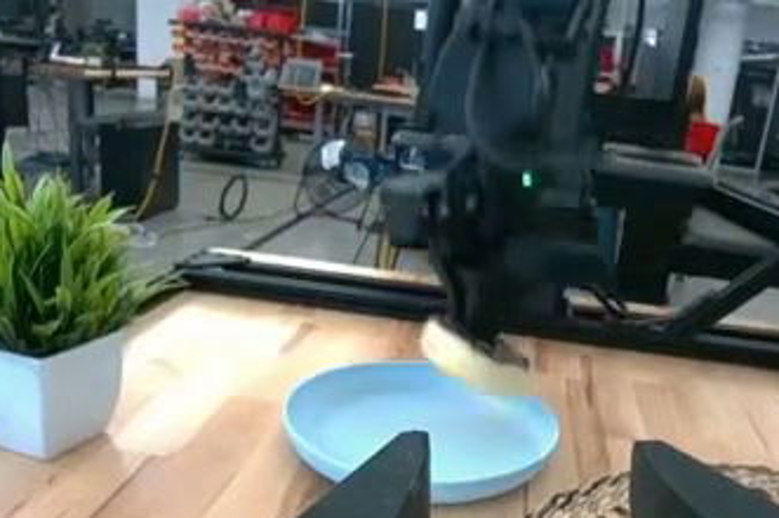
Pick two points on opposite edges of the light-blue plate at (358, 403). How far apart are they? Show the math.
Actual size ≈ 17.8 cm
Edges: (288, 401), (543, 458)
Size in pixels = sqrt((543 - 288)^2 + (458 - 401)^2) = 261 px
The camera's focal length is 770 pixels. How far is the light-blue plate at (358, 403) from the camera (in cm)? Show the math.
Distance from the camera = focal length * actual size / size in pixels = 770 * 17.8 / 261 = 52.5 cm
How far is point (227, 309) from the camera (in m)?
0.736
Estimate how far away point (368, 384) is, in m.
0.580
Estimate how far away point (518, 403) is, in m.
0.563
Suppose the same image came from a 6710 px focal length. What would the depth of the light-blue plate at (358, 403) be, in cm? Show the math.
Distance from the camera = focal length * actual size / size in pixels = 6710 * 17.8 / 261 = 457.6 cm
